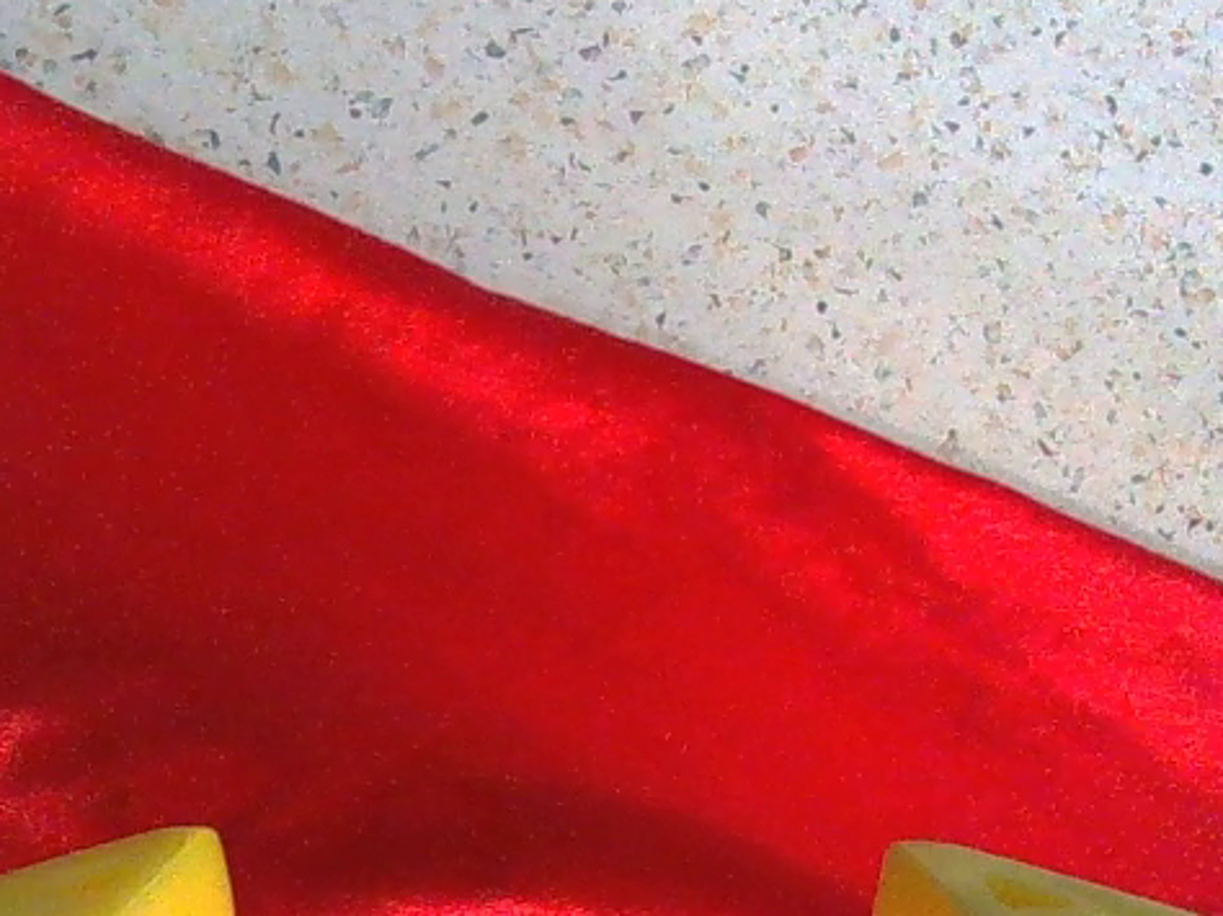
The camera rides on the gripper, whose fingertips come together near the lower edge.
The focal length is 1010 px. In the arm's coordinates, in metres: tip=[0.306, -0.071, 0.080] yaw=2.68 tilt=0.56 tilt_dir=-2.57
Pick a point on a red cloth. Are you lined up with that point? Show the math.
Red cloth: pixel (556, 664)
Going straight down, the gripper lands at: (423, 741)
Gap right in the image ~ 0.022 m
Gap up in the image ~ 0.011 m
Image right, in the arm's axes = (cos(yaw), sin(yaw)) = (cos(2.68), sin(2.68)) = (-0.895, 0.445)
Image up, in the arm's axes = (-sin(yaw), cos(yaw)) = (-0.445, -0.895)
Move = gap right * image right + gap up * image up = 0.022 * (-0.895, 0.445) + 0.011 * (-0.445, -0.895) = (-0.025, 0.000) m
Goal = tip + move = (0.306, -0.071) + (-0.025, 0.000) = (0.281, -0.071) m
Length of the move = sqrt((-0.025)**2 + 0.000**2) = 0.025 m
Lined up (within 0.02 m)? 0.025 >= 0.02, so no
